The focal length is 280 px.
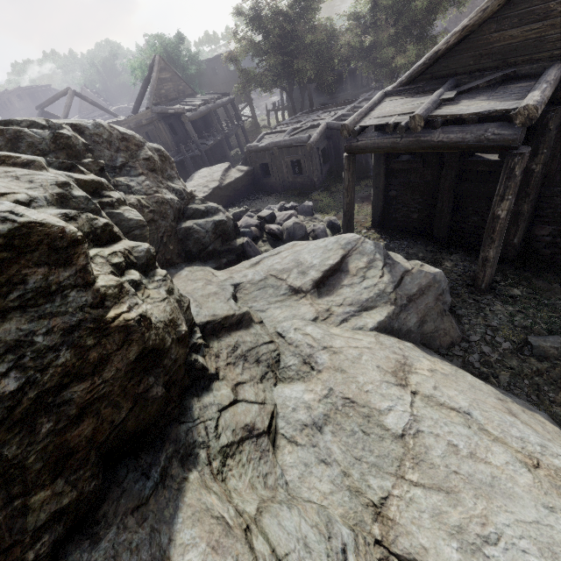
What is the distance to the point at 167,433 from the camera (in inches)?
151

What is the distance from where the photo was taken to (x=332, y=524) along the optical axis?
3.37m

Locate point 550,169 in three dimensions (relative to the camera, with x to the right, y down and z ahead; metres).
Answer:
(7.26, -2.98, 7.55)

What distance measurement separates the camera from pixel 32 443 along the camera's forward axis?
2.32 meters

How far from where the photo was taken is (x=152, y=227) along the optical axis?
7.65m

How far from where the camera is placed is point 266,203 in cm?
1702

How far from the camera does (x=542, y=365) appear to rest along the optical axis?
6.22 metres

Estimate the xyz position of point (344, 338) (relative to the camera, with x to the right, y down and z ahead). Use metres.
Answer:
(1.35, 1.23, 5.94)

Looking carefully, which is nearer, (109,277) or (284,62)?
(109,277)

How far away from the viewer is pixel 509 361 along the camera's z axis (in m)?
6.42

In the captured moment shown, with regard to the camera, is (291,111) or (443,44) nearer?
(443,44)

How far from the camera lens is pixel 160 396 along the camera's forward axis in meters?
3.47

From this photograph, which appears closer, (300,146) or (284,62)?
(300,146)

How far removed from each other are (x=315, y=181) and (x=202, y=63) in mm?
33783

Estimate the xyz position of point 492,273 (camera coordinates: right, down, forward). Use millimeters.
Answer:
(5896, -208, 7812)

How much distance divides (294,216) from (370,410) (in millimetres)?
8595

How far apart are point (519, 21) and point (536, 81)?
1.52 meters

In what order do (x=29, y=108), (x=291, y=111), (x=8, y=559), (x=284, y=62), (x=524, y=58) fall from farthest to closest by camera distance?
(x=29, y=108), (x=291, y=111), (x=284, y=62), (x=524, y=58), (x=8, y=559)

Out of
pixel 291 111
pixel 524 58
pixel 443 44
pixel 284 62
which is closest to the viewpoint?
pixel 524 58

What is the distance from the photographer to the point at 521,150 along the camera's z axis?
620 cm

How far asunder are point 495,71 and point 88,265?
10338mm

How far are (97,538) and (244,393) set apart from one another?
8.13 ft

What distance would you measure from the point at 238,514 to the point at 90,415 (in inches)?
76.5
